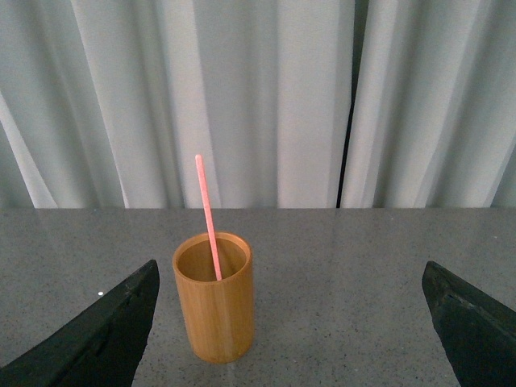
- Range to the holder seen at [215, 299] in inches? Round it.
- approximately 12 in
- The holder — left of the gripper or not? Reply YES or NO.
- YES
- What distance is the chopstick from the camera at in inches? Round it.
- approximately 14 in
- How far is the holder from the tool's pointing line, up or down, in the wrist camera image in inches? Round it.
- down by 7 in
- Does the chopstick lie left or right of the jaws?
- left
